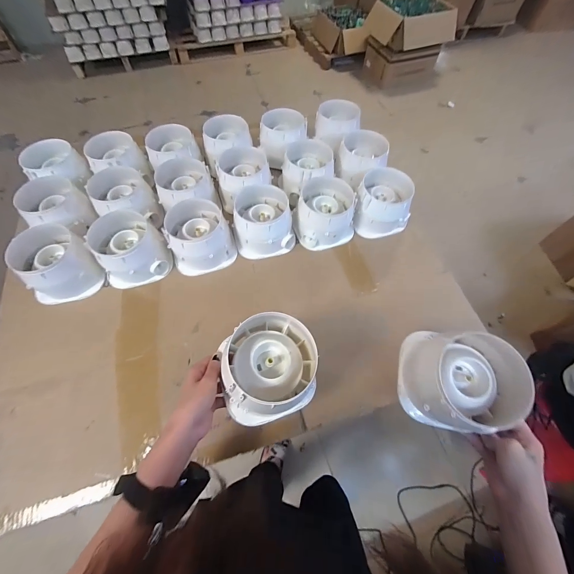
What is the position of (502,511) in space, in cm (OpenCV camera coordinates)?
(26.7, 27.8, 34.6)

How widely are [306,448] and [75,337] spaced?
1.082 m

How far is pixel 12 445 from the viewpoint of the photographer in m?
0.454

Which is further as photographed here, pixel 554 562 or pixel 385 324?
pixel 385 324

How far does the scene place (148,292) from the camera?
59.4 cm

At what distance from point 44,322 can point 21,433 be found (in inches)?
7.97

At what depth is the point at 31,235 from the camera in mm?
570

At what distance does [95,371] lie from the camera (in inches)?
20.23

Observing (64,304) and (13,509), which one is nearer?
(13,509)

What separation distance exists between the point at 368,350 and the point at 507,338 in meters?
1.406

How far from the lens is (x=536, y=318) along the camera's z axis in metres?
1.516

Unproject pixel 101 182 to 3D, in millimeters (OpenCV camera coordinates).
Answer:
(-425, -241, 641)

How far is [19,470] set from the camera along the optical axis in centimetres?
43.9

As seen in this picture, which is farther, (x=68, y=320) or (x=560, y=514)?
(x=560, y=514)

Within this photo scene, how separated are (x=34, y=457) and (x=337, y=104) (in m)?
0.998

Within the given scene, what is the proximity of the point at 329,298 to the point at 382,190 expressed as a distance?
0.291m

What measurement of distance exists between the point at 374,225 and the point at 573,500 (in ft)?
4.778

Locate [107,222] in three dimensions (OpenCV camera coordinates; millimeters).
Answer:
(-385, -138, 599)

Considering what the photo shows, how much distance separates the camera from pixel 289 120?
0.732 metres

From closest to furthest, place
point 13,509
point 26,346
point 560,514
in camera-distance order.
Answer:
point 13,509 → point 26,346 → point 560,514

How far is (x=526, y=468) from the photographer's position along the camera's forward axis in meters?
0.347

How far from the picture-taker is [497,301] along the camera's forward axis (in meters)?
1.676

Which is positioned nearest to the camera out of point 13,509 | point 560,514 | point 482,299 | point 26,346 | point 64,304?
point 13,509
